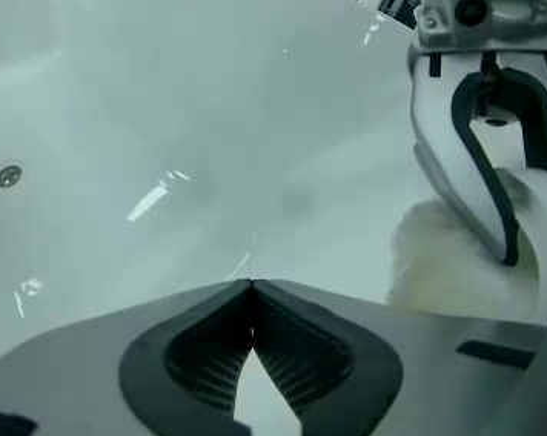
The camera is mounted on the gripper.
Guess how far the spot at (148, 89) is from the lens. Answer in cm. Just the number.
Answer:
43
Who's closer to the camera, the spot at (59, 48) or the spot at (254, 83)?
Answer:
spot at (254, 83)
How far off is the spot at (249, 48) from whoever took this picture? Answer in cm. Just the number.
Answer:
30
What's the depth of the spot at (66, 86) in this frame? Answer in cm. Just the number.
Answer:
50
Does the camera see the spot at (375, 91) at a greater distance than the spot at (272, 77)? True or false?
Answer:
false
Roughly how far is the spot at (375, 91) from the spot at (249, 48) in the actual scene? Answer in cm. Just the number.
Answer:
21
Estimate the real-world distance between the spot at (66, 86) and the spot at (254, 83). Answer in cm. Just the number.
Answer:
68
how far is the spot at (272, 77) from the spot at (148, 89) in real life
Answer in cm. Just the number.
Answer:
32
